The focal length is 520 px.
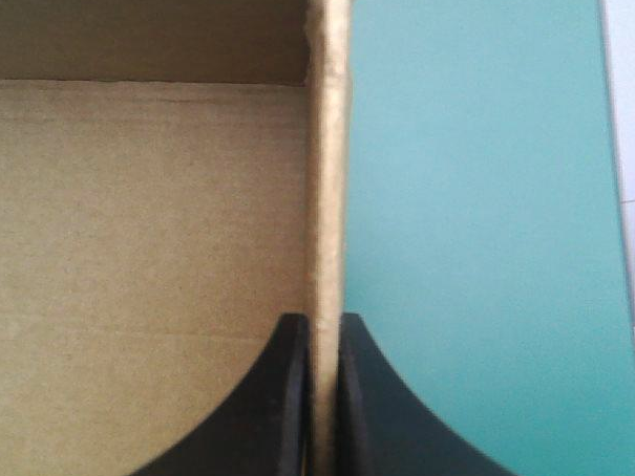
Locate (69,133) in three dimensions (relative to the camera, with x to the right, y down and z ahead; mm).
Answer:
(-96, -41, 201)

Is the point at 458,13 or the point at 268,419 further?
the point at 458,13

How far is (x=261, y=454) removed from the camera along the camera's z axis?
68 millimetres

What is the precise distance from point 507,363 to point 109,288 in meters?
0.188

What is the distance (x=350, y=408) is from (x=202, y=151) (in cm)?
13.9

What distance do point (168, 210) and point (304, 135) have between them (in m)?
0.061

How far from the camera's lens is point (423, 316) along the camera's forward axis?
0.255 metres

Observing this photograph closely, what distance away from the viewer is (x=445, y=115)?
25.3 cm

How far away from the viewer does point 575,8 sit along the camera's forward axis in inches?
10.10

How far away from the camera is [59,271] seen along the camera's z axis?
20.7cm

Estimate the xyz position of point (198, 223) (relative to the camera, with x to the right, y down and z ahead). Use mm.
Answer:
(-46, -6, 202)

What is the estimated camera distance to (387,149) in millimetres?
251

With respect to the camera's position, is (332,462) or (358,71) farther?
(358,71)

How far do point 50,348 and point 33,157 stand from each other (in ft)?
0.250

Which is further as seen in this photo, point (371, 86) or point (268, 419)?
point (371, 86)

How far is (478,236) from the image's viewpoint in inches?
10.10

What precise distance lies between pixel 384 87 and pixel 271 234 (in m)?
0.100

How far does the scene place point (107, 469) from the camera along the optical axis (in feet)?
0.709

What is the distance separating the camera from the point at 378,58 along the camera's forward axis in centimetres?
24.9

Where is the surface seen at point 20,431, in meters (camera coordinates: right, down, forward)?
(-0.121, 0.079, 0.216)

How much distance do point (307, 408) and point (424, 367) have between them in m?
0.167
